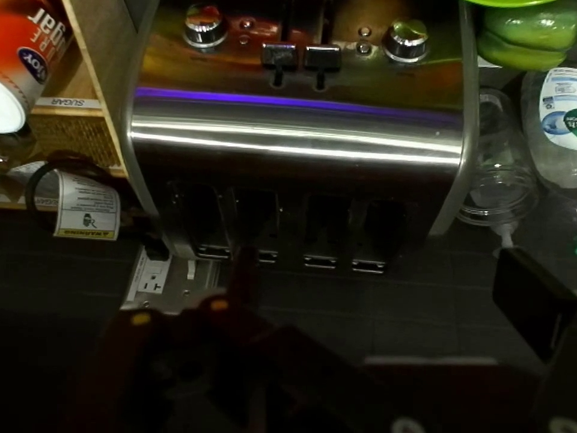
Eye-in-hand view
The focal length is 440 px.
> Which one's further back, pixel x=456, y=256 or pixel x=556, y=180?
pixel x=456, y=256
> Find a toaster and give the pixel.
x=298, y=145
